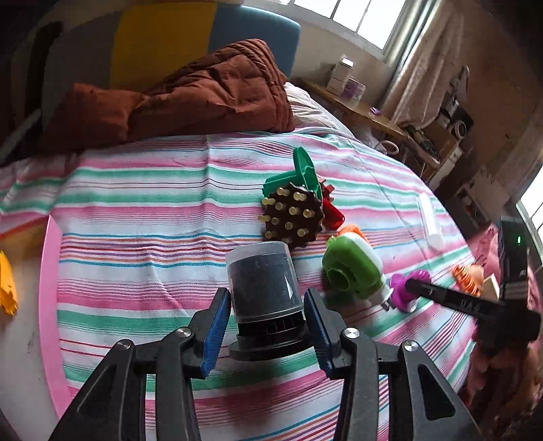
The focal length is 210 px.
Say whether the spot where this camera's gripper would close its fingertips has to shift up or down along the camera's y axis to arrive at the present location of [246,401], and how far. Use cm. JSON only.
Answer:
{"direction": "down", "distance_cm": 8.3}

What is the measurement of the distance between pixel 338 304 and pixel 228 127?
0.306 meters

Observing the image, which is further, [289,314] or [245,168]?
[245,168]

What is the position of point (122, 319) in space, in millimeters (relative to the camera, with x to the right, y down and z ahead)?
(-110, 62, 122)

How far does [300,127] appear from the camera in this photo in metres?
0.440

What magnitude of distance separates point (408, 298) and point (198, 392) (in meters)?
0.234

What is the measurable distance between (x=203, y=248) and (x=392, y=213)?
320 mm

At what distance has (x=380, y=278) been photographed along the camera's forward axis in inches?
6.62

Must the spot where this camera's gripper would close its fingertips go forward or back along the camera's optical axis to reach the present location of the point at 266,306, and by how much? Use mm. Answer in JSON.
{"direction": "back", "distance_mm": 28}

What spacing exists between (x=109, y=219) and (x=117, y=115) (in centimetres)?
17.6

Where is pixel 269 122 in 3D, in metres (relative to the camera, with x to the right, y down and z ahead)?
(0.005, -0.215, 0.350)

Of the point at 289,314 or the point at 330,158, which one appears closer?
the point at 289,314

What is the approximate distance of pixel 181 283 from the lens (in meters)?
0.157

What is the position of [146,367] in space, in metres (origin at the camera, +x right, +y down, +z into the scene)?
(-0.048, 0.052, 0.061)

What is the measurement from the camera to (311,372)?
140mm

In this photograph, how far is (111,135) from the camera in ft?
0.700

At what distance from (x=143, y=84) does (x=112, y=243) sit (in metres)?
0.668

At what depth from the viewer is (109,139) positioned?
0.215 metres

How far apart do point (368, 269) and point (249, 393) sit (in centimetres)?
13.9

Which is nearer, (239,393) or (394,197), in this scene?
(239,393)

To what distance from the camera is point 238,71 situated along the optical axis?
1.085 feet

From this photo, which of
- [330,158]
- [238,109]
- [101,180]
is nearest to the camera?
[101,180]

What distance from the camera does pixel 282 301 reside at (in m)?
0.105

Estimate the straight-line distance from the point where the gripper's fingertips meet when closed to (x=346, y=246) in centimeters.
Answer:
8.7

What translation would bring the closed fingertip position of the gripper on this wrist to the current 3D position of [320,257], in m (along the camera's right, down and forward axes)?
(0.058, -0.013, 0.089)

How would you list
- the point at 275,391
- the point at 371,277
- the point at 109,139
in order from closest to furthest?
1. the point at 275,391
2. the point at 371,277
3. the point at 109,139

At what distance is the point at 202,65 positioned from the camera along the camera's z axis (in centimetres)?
36.0
